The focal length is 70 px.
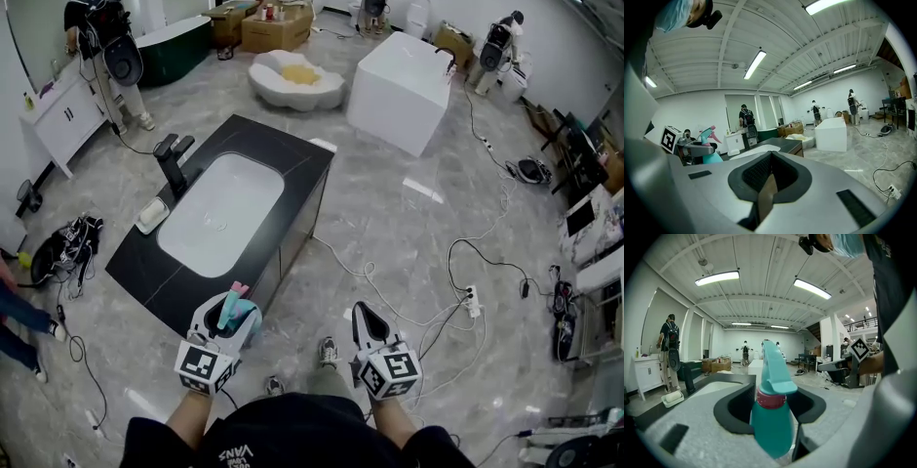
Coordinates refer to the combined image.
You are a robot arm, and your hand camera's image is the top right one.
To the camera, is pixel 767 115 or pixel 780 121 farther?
pixel 780 121

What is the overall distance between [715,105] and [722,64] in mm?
1595

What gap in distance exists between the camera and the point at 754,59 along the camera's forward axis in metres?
1.416

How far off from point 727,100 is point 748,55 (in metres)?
2.055

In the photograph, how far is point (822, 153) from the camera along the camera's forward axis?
126.8cm

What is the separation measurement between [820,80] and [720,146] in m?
5.906

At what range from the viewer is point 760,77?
2.831 metres

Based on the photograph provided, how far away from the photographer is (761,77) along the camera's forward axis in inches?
111.71

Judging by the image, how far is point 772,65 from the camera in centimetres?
217.8

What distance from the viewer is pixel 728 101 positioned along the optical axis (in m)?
2.759

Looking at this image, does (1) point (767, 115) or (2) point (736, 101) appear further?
(1) point (767, 115)

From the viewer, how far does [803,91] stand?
4.366 metres

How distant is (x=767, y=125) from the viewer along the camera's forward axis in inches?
149.75

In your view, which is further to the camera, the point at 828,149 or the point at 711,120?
the point at 711,120

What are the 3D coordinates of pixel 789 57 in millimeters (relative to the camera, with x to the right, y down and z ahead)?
(584, -2012, 1838)

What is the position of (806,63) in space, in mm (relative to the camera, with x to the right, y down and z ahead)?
(1390, -2179, 2204)

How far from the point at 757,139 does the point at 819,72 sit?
428.0 cm
